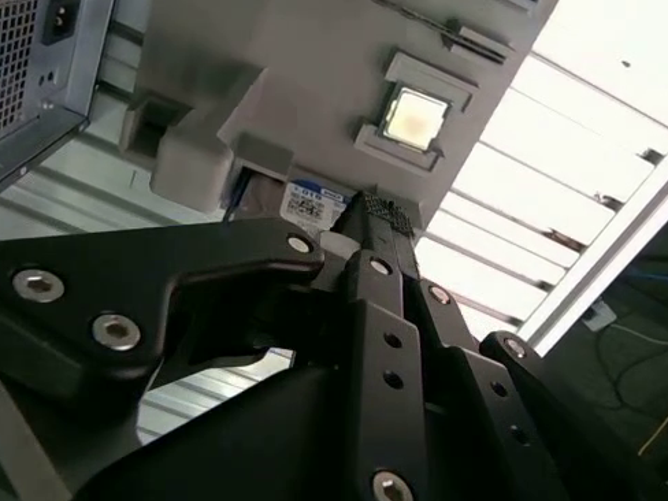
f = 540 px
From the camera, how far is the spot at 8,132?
Depth: 29.5 centimeters.
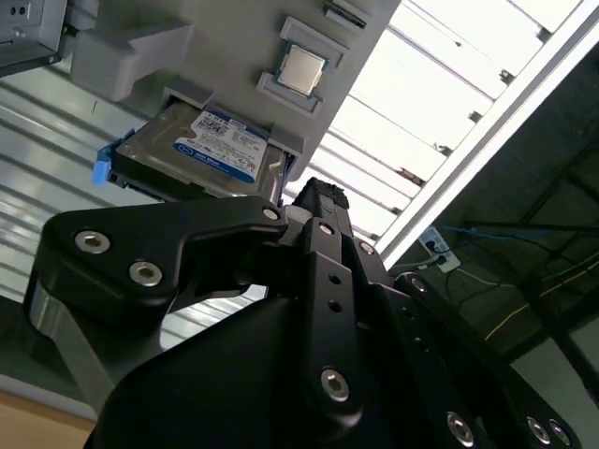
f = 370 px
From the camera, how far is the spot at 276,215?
Depth: 11.9 centimeters.
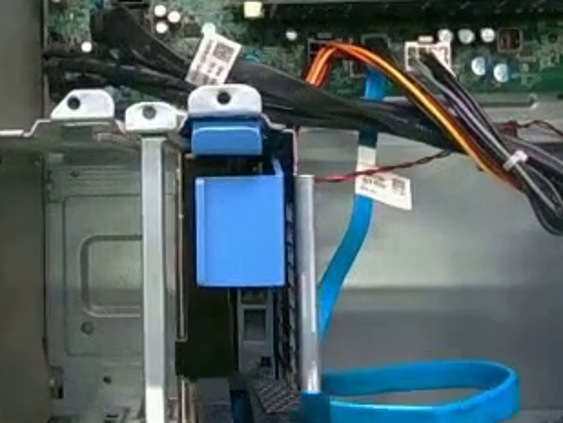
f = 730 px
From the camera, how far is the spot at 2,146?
Depth: 17.9 centimeters.
